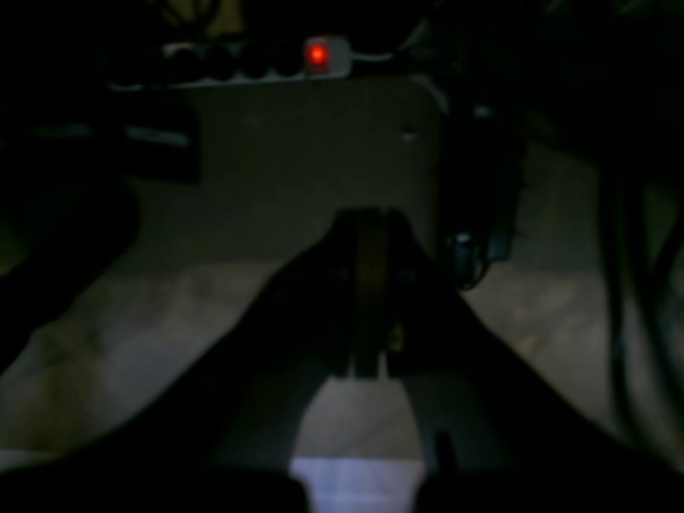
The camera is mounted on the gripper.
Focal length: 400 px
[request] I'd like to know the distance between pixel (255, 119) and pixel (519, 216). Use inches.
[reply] about 17.8 inches
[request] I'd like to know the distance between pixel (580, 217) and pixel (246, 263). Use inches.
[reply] about 23.0 inches
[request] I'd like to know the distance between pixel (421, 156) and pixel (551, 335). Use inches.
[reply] about 17.0 inches
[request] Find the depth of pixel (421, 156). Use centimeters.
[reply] about 64.5 centimeters
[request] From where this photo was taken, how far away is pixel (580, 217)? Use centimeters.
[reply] about 64.3 centimeters
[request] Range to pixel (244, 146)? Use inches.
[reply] about 25.8 inches
